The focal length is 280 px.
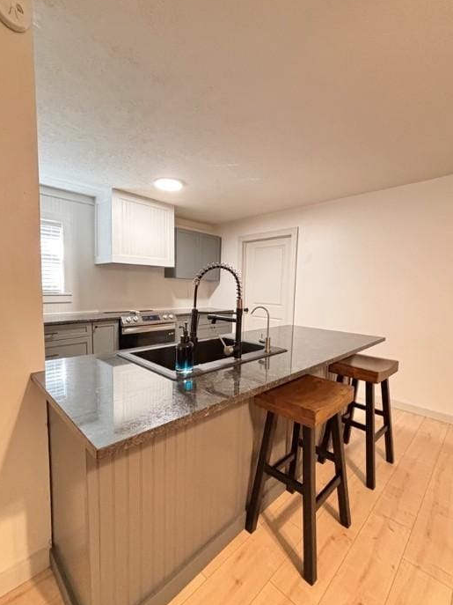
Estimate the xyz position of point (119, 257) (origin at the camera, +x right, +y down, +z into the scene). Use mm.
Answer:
(-1254, -518, 3199)

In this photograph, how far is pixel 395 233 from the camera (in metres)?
2.97

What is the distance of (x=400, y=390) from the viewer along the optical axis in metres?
2.95

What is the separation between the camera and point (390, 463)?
205 centimetres

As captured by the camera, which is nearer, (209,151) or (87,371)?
(87,371)

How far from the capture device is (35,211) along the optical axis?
1.10m

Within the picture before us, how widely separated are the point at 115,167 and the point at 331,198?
2.42m

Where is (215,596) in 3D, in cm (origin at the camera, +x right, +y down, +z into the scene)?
(-5, 122, 111)

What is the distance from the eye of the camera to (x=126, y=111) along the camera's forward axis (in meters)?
1.70

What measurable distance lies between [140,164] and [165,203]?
1151mm

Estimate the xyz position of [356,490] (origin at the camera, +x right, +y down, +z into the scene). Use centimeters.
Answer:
(83, 121, 176)

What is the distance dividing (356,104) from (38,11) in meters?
1.59

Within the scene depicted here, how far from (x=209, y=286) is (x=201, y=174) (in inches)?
97.7

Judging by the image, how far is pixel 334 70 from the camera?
1.40 metres

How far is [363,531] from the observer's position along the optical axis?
1.46 m

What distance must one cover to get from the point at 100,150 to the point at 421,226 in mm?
3022

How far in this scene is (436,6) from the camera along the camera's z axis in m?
1.09

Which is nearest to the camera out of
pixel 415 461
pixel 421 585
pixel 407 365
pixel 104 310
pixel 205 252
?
pixel 421 585

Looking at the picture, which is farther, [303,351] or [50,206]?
[50,206]

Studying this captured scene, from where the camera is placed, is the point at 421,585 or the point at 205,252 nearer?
the point at 421,585

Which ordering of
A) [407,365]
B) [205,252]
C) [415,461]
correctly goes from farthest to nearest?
[205,252] > [407,365] > [415,461]

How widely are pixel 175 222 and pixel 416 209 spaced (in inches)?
121

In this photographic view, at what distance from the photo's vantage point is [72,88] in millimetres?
1497
